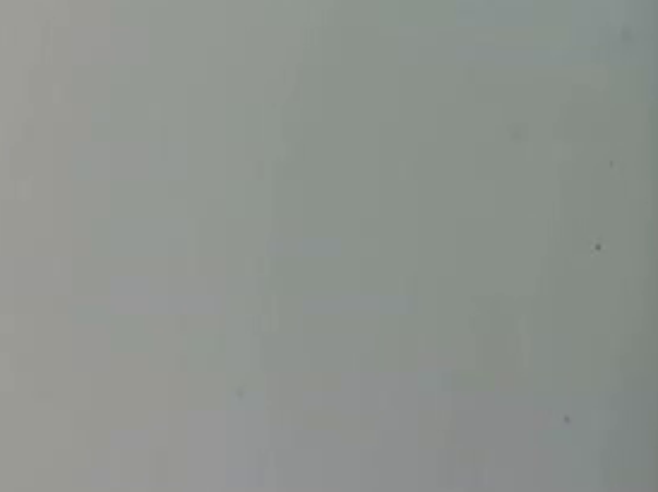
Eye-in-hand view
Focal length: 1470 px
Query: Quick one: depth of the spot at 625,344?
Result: Maybe 29.4 centimeters.
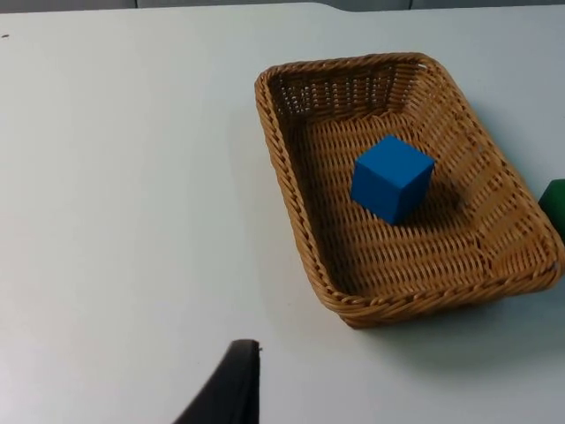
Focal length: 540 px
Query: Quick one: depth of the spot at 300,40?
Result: Maybe 70.6 centimeters.
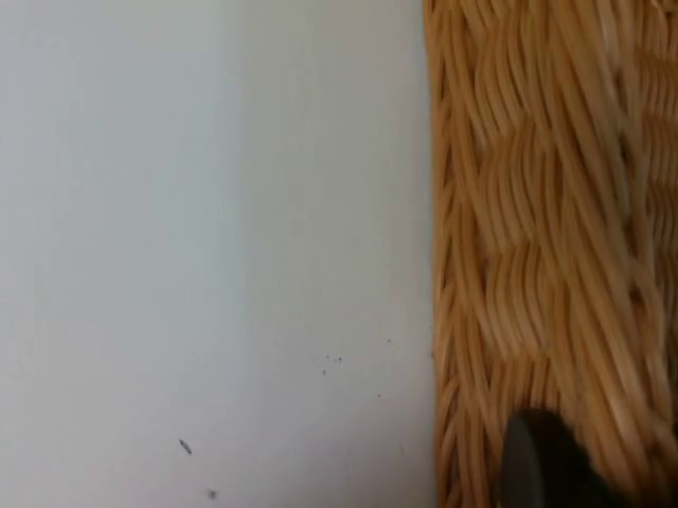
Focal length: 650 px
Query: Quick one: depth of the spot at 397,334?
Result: Maybe 16.3 centimeters.
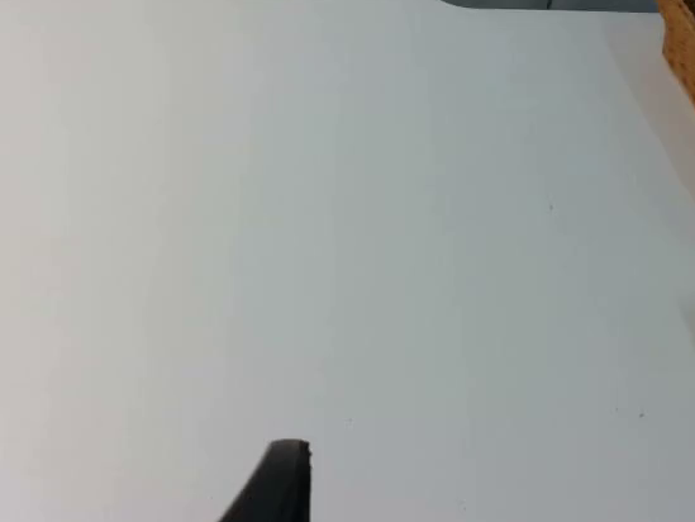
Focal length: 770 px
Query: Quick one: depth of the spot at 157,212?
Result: Maybe 54.9 centimeters.
